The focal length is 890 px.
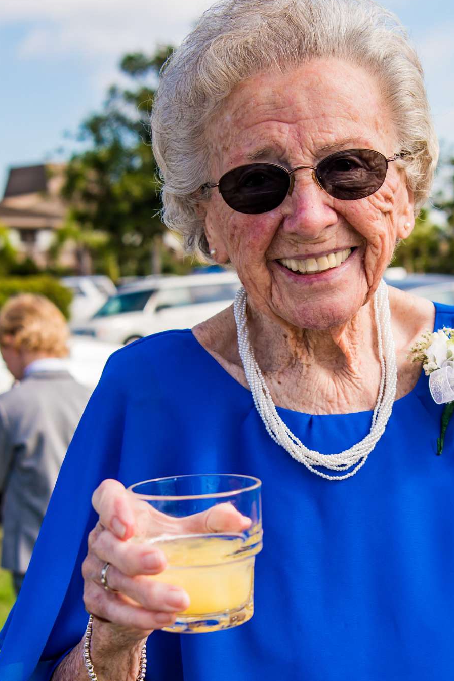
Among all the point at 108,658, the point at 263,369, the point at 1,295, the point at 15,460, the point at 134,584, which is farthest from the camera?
the point at 1,295

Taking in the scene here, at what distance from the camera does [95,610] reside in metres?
1.22

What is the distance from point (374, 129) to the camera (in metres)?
1.63

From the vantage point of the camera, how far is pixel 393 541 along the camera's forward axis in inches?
58.3

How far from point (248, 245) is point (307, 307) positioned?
16 cm

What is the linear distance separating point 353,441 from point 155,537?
454 mm

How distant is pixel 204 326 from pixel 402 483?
1.67ft

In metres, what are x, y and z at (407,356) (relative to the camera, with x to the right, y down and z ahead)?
(0.36, 0.03, 1.74)

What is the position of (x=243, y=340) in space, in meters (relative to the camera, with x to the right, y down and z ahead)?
(0.03, 0.00, 1.71)

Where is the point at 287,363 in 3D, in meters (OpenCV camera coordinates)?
(0.12, 0.04, 1.70)

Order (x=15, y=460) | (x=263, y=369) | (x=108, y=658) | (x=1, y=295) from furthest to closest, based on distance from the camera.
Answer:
(x=1, y=295) → (x=15, y=460) → (x=263, y=369) → (x=108, y=658)

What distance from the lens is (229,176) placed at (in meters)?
1.60

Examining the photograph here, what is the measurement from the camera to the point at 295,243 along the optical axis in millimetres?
1592

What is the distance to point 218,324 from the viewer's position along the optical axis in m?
1.77

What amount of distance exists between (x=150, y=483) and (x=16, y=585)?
3099 millimetres

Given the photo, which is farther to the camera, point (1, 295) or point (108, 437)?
point (1, 295)

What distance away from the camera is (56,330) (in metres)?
4.37

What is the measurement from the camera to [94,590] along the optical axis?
1.23 metres

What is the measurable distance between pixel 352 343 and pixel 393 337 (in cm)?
11

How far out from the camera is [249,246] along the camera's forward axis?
1633 mm

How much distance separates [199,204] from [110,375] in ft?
1.32

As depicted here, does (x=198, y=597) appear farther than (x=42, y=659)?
No

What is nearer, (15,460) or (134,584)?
(134,584)
